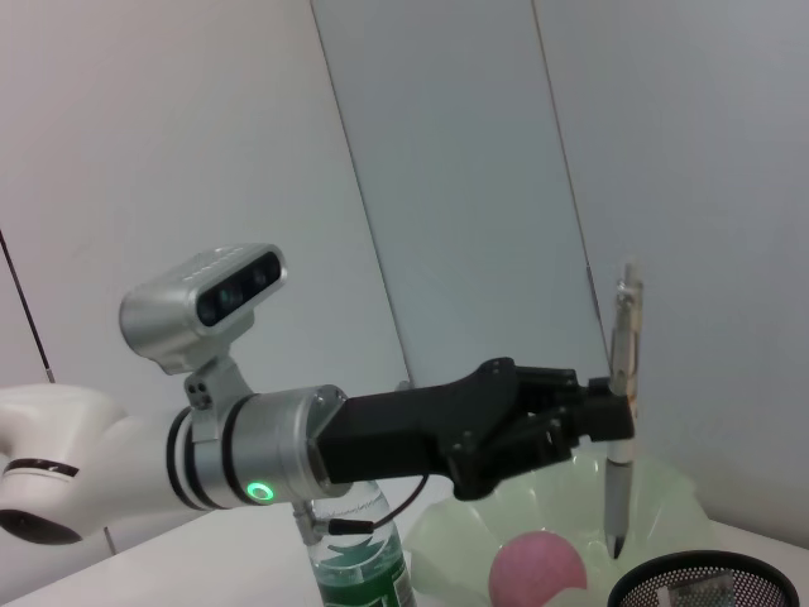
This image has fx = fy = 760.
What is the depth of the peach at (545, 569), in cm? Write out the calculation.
True size ≈ 6.3 cm
Edge pixels: (491, 569), (585, 569)
Apparent size = 585 − 491 = 94 px
Distance from the camera = focal length × true size / apparent size = 760 × 6.3 / 94 = 50.9 cm
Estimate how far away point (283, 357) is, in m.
0.950
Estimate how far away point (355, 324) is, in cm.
99.6
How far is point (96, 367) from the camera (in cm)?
84.3
